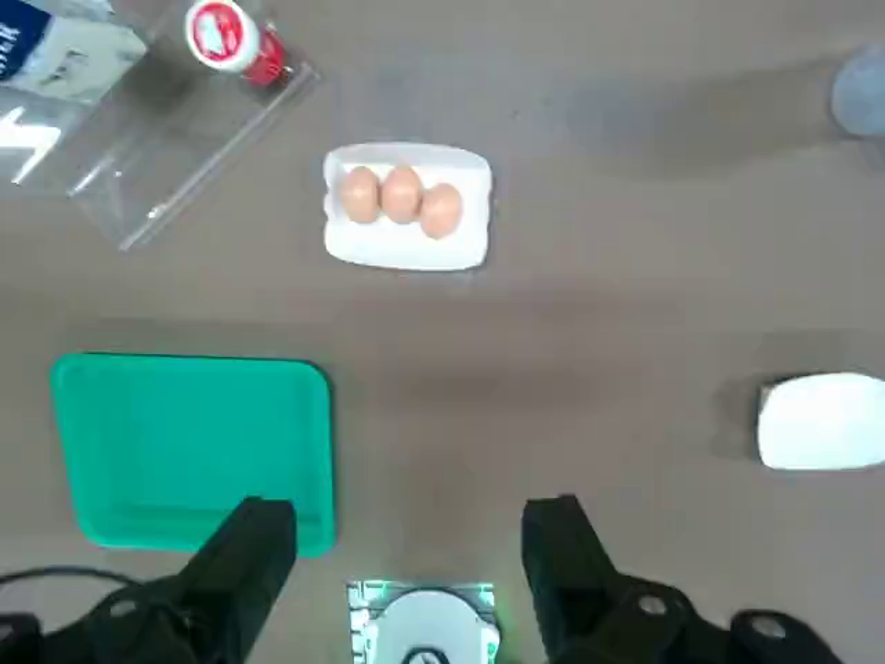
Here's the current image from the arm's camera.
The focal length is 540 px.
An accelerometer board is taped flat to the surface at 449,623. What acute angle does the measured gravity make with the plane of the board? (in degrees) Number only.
79
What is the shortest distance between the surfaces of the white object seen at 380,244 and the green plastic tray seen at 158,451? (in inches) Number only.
5.1
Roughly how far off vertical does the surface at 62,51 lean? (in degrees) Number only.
4
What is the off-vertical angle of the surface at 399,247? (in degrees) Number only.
69
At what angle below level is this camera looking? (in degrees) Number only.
74
